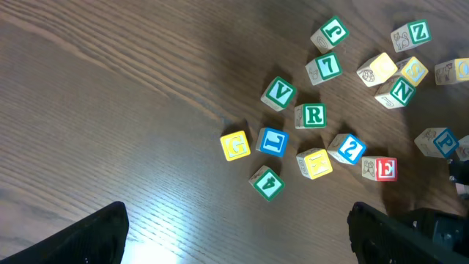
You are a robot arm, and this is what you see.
<question>how far do I still have to push forward to be even with the yellow cube at pixel [235, 145]
Answer in centimeters. Tell me briefly.</question>
<answer>The approach-axis offset between the TCP and the yellow cube at pixel [235, 145] is 17.8 cm.</answer>
<question>how far do I still have to push forward to be even with the blue-edged block at pixel [272, 139]
Answer in centimeters. Tell me briefly.</question>
<answer>The approach-axis offset between the TCP and the blue-edged block at pixel [272, 139] is 18.5 cm.</answer>
<question>Which way must you shift to be aligned with the blue-edged block at pixel [272, 139]: left or right? Tell me briefly.</question>
<answer>To center on the blue-edged block at pixel [272, 139], the arm must translate right.</answer>
